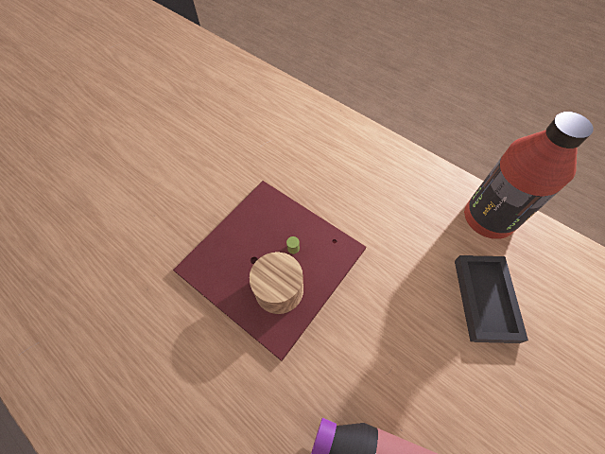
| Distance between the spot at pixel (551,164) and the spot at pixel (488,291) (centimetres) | 14.4 cm |
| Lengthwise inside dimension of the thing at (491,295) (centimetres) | 7.6 cm |
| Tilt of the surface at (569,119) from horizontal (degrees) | 0° |
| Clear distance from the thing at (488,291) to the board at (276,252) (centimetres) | 10.3 cm |
